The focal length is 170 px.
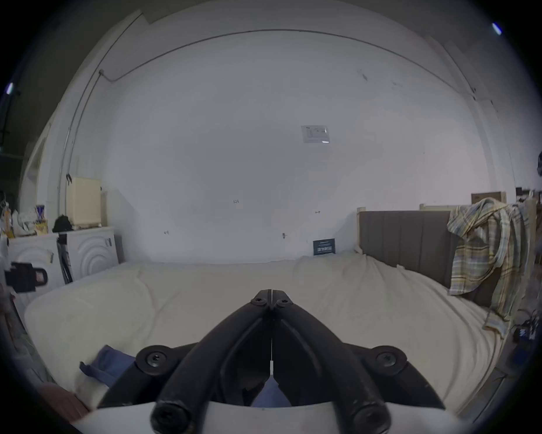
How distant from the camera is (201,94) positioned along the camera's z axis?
1208 mm

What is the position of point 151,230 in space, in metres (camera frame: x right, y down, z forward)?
(-1.062, 0.115, 1.233)

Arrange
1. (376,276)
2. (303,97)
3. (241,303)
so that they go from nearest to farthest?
(241,303), (376,276), (303,97)

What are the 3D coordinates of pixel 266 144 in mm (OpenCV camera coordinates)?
(-36, -569, 1221)

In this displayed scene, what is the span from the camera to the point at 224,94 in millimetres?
1208

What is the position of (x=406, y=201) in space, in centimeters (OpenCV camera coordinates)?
(128.2, -15.3, 122.7)

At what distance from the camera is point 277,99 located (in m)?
1.211

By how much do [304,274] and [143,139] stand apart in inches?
72.78

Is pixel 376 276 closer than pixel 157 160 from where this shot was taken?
Yes

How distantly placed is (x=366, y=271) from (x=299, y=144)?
1016mm

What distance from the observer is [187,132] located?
1218mm

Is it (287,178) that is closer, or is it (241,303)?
(241,303)

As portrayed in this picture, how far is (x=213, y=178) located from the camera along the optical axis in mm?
1225

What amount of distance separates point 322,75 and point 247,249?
70.26 inches

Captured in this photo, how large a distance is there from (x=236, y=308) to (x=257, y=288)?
176mm

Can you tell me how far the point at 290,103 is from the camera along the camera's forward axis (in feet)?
3.976

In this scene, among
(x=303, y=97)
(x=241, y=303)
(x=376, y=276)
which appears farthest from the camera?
(x=303, y=97)

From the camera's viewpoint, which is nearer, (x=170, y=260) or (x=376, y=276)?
(x=376, y=276)

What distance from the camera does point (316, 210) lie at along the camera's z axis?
1.230 metres

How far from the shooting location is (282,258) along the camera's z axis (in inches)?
48.60

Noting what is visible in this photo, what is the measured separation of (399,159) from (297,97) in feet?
3.636

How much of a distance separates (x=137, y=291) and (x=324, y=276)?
0.946 metres

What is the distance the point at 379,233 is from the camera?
863 mm
